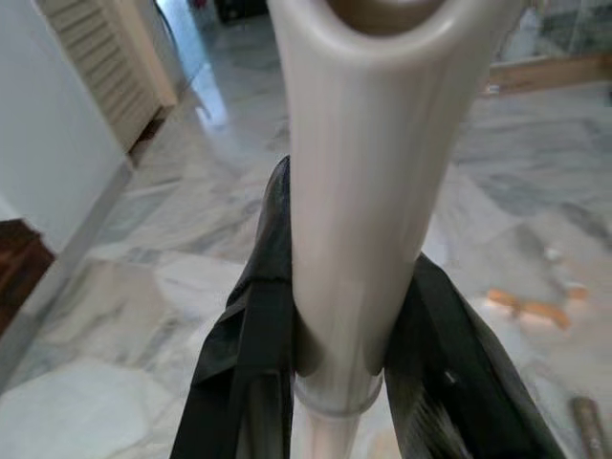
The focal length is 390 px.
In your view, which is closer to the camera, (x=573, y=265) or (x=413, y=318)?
(x=413, y=318)

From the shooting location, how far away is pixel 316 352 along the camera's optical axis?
0.076 m

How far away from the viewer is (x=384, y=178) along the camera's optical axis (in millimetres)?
63

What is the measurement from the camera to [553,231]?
101.2 cm

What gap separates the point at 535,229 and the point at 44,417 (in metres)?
1.276

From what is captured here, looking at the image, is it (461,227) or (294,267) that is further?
(461,227)

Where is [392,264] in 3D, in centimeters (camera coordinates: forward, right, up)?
(6.1, 1.3, -0.5)

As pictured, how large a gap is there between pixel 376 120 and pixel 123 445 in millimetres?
972

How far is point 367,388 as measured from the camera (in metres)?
0.090

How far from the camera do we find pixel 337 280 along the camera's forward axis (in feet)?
0.202

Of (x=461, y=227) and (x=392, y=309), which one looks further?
(x=461, y=227)

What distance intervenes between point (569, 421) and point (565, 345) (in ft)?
0.511

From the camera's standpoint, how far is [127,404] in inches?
34.33

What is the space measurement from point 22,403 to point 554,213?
141.9 centimetres

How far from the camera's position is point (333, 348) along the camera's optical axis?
73 mm

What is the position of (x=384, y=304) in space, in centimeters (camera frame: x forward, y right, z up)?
(6.6, 1.3, -1.3)

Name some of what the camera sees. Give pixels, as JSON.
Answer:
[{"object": "broom handle", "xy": [364, 192]}]

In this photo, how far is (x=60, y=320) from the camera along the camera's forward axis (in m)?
1.093
